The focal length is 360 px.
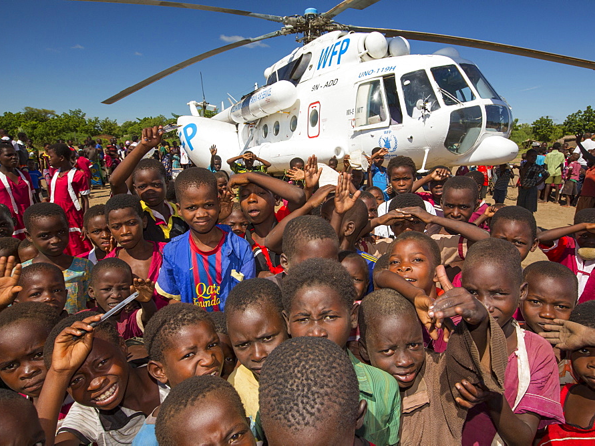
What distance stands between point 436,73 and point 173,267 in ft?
16.7

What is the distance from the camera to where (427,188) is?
7153 millimetres

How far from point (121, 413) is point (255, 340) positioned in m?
0.67

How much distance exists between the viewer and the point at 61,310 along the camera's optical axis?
2.27 metres

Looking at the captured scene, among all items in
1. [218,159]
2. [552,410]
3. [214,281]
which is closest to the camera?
[552,410]

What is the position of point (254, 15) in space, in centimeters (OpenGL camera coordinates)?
(-90, 434, -760)

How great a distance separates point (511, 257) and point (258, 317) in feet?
4.06

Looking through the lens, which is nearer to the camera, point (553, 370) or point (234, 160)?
point (553, 370)

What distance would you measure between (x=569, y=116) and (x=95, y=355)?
125ft

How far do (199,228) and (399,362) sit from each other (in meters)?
1.46

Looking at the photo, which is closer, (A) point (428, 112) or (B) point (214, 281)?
(B) point (214, 281)

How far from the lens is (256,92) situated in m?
8.20

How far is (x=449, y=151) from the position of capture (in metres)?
5.60

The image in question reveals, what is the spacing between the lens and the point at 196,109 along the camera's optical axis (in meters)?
12.0

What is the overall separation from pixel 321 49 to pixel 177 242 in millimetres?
6180

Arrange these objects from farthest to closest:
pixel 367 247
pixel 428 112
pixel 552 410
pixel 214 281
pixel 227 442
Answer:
1. pixel 428 112
2. pixel 367 247
3. pixel 214 281
4. pixel 552 410
5. pixel 227 442

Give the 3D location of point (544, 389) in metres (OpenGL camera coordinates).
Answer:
(1.02, -0.69, -1.48)

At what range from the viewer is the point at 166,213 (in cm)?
350

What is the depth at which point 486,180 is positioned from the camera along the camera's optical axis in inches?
372

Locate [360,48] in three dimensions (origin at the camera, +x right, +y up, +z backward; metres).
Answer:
(1.12, 3.11, -6.45)

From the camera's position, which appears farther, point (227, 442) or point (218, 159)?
point (218, 159)

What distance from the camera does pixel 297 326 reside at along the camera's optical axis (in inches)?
61.3

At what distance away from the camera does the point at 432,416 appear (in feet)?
5.15
